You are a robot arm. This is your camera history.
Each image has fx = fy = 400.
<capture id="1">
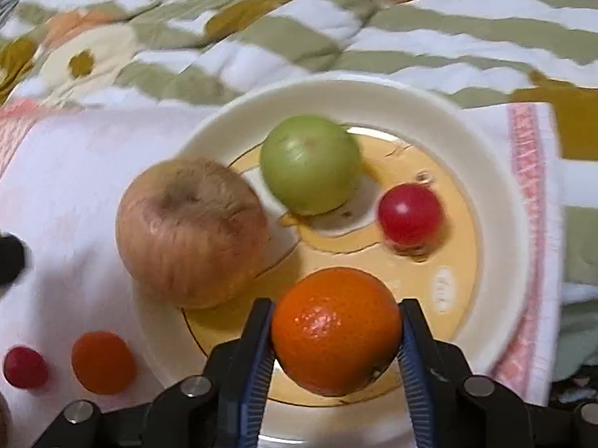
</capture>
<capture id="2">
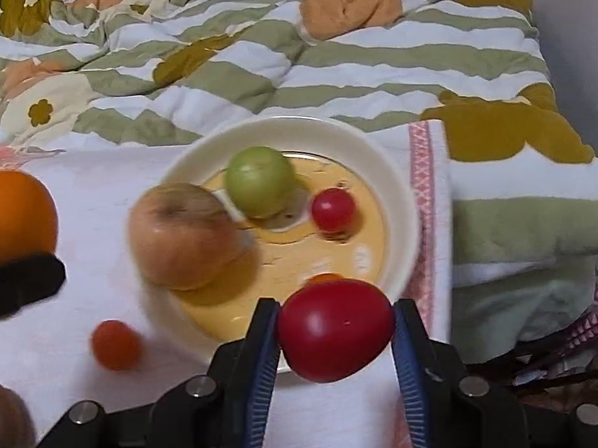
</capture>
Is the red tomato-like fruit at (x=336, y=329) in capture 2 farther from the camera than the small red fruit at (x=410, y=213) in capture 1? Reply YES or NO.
NO
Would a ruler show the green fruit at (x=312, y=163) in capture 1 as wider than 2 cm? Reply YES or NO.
YES
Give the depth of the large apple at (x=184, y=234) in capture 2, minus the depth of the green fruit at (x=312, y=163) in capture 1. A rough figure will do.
4 cm
